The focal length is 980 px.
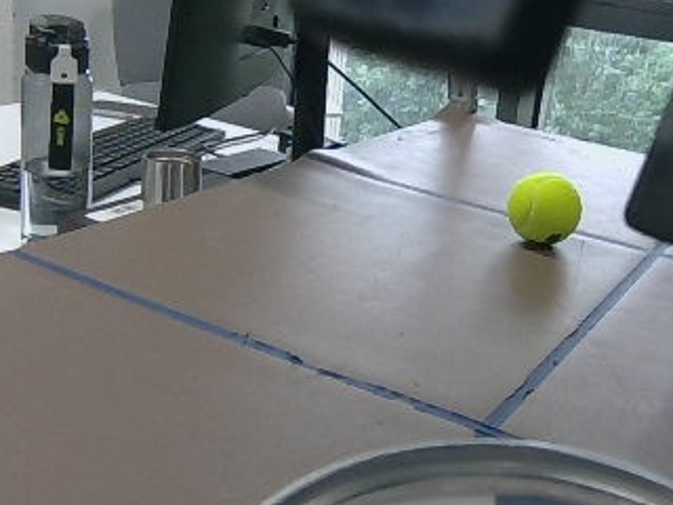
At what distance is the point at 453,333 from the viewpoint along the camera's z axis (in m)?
0.701

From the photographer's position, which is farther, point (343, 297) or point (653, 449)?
point (343, 297)

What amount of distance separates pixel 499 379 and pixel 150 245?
0.321 meters

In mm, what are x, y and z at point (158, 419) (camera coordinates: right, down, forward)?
(-98, 93, 560)

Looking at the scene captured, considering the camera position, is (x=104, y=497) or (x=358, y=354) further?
(x=358, y=354)

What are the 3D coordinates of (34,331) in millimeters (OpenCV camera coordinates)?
(-192, 50, 650)

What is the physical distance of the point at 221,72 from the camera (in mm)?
1115

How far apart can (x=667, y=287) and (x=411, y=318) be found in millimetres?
254

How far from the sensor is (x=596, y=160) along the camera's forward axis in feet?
4.032

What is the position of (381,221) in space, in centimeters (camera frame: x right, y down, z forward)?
(4.3, -2.9, 92.2)

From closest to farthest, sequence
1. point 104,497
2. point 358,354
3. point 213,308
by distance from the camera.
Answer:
point 104,497 < point 358,354 < point 213,308

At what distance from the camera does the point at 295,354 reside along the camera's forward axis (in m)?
0.649

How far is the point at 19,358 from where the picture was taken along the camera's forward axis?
61.2cm

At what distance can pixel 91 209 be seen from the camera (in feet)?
3.266

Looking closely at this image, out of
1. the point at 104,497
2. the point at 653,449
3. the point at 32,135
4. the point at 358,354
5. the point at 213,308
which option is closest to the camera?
the point at 104,497

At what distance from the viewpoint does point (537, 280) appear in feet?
2.656

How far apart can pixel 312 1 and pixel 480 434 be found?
17.26 inches

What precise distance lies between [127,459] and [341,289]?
0.900 ft

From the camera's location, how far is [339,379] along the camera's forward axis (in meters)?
0.620

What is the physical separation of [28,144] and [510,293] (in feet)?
1.677

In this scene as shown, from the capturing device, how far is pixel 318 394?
1.969ft

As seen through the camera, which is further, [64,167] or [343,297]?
[64,167]

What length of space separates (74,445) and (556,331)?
1.170 ft
